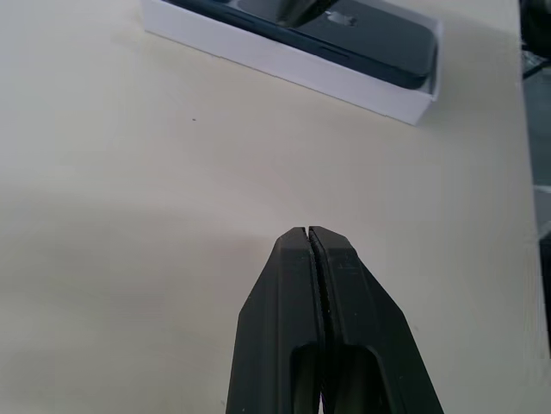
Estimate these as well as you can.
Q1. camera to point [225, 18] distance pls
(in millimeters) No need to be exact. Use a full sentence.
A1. From where the picture was taken, point [225, 18] is about 176 millimeters away.

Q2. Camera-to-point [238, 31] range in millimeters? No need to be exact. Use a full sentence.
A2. Point [238, 31] sits 180 millimeters from the camera.

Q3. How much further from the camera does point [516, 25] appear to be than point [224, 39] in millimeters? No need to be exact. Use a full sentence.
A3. Taking point [224, 39] as the reference, point [516, 25] is farther away by 105 millimeters.

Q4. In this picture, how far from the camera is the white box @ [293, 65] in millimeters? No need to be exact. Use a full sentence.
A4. The white box @ [293, 65] appears at a camera distance of 185 millimeters.

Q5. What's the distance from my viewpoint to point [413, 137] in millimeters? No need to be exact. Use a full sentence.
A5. Point [413, 137] lies at roughly 191 millimeters from the camera.

